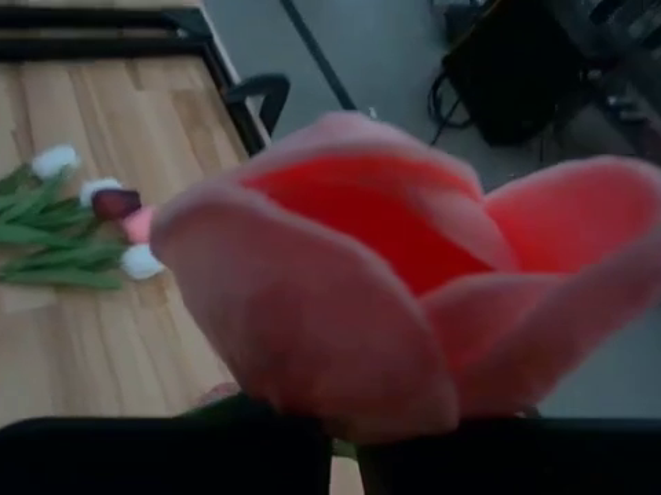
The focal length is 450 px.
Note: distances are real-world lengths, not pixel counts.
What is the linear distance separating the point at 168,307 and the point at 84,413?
0.385 ft

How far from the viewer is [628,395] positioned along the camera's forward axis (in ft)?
5.935

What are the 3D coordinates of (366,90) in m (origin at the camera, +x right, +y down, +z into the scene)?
(0.161, -0.712, 2.052)

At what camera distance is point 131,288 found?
42.7 centimetres

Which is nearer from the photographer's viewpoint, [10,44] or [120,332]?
[120,332]

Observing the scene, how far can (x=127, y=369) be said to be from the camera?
1.285ft

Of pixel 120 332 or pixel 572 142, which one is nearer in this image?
pixel 120 332

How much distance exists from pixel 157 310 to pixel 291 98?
156.3 centimetres

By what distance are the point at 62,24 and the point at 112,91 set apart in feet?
0.362

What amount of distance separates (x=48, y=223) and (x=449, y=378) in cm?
44.9

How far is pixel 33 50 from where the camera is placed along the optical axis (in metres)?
0.495

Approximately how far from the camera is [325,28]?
215.7cm

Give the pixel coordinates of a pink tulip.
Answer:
(405, 275)

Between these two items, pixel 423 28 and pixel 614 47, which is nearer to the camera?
pixel 614 47

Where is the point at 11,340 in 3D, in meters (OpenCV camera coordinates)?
(-0.274, 0.080, 0.364)

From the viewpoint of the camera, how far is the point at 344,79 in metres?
2.030

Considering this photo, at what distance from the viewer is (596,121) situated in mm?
2383

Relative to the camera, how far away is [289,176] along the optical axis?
7.1 centimetres
